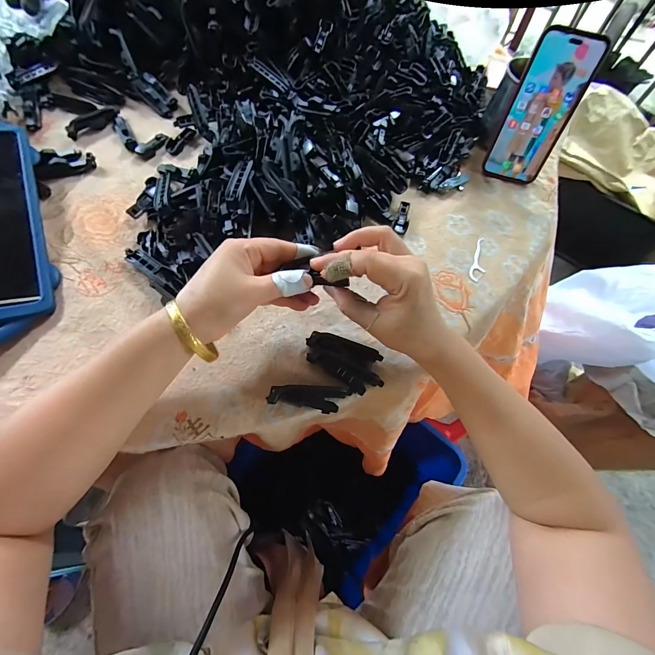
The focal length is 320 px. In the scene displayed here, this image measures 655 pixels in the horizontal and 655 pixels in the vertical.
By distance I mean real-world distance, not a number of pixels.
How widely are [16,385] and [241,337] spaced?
0.666 feet

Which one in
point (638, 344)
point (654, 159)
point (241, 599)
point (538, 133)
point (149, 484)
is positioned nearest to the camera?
point (149, 484)

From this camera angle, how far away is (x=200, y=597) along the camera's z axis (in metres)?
0.297

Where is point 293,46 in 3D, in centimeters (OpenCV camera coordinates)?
(-4.8, -39.8, 45.7)

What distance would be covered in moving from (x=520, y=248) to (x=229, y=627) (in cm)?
52.4

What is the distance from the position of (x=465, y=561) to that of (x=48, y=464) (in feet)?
1.183

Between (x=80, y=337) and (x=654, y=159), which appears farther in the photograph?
(x=654, y=159)

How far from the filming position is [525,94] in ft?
1.342

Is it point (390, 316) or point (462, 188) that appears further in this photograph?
point (462, 188)

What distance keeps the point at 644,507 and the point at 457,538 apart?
47.81 inches

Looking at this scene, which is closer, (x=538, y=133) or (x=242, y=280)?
(x=242, y=280)

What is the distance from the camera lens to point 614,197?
4.071 ft

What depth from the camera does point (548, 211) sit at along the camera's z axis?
1.446 ft

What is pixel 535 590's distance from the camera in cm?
24.3

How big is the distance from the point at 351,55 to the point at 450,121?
0.177m

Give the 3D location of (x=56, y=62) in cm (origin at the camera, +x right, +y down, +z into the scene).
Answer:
(-39.5, -38.5, 46.8)

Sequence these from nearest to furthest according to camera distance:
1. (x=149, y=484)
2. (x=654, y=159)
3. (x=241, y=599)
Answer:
1. (x=149, y=484)
2. (x=241, y=599)
3. (x=654, y=159)

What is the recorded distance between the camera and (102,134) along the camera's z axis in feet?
1.455

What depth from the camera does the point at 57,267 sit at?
0.342 m

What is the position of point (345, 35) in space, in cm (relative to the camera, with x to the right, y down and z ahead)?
(2.6, -41.9, 46.2)

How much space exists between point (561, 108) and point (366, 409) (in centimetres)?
45.3

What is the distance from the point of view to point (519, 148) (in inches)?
17.35

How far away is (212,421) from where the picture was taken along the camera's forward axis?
28.8 cm
